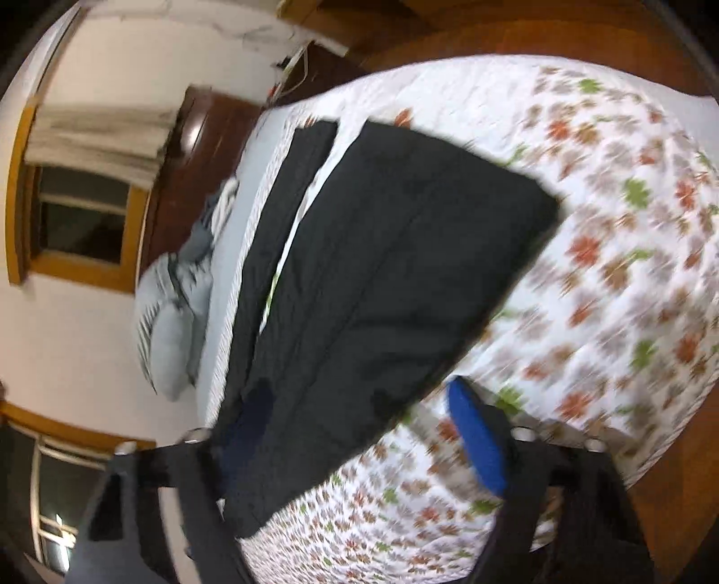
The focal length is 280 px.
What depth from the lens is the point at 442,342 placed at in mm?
121

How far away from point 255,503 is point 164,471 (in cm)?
40.1

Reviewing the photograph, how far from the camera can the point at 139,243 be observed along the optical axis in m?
1.655

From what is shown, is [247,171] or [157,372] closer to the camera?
[247,171]

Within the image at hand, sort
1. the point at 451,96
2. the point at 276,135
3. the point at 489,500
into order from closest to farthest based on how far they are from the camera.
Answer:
the point at 489,500, the point at 451,96, the point at 276,135

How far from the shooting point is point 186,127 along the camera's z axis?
131.5cm

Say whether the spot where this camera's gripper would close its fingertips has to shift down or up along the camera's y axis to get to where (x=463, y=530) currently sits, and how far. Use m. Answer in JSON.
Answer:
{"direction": "down", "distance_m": 0.086}

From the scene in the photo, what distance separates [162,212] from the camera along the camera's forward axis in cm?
157.1

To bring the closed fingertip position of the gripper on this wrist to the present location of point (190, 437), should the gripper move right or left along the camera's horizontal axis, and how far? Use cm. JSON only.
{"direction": "left", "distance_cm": 5.7}

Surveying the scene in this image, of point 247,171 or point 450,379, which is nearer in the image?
point 450,379

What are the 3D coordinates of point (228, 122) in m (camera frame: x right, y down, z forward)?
(-0.862, -1.218, 1.389)

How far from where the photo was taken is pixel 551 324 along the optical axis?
8.8cm

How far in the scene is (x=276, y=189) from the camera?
43.2 centimetres

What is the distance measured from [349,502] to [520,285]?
0.199 meters

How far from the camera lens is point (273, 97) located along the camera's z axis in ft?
4.281

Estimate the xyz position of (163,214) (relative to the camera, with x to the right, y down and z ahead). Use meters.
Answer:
(-1.437, -0.672, 1.577)

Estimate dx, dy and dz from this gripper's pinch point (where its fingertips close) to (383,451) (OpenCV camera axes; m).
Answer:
(0.015, 0.058, 0.031)

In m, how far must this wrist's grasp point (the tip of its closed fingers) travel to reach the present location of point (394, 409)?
0.034

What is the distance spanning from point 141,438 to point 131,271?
137.6 centimetres

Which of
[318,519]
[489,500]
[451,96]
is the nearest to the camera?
[489,500]

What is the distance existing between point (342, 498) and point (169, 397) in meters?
1.712

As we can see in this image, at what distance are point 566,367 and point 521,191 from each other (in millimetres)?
74

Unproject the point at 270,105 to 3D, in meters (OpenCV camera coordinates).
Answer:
(-0.547, -1.241, 1.316)

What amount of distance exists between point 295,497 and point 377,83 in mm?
468

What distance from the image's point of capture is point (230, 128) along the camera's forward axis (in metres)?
1.415

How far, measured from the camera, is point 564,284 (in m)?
0.084

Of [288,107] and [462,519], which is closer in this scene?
[462,519]
